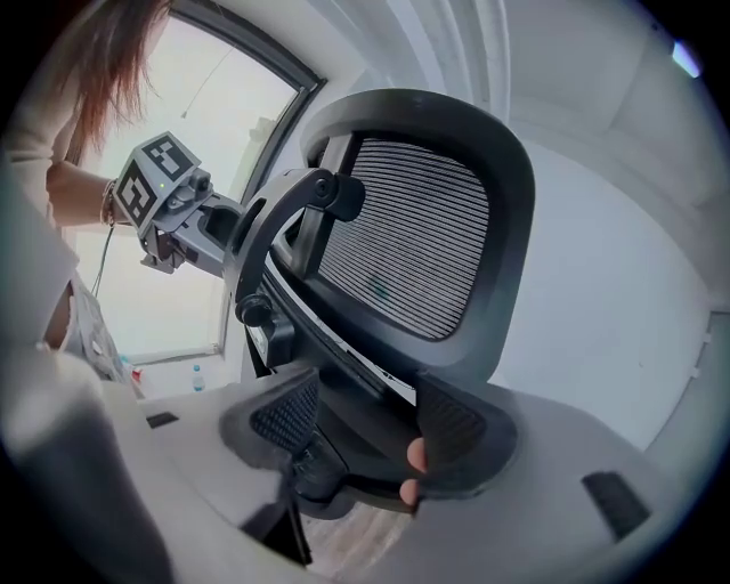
> Give me the range from the camera to pixel column 258, row 244. Use mm. Answer in a sentence.
Pixel column 258, row 244 sits about 94 mm away.
> How do pixel column 507, row 226 and pixel column 343, row 149 compare, which is closer to the camera? Answer in a sentence.
Pixel column 507, row 226 is nearer the lens.
> Of pixel column 221, row 349 and pixel column 290, row 319, which lies nearer to the camera? Tell me briefly.
Should be pixel column 290, row 319.
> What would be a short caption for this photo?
Handling an office chair with grippers
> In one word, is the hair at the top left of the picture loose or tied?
Loose
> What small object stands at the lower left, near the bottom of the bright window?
A plastic bottle
> How far is the backrest at column 421, row 238 from me, looking through this camera? Use mm. Answer in a sentence.
The camera is 106 mm from the backrest at column 421, row 238.
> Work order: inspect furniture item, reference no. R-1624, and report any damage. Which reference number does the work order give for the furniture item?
R-1624
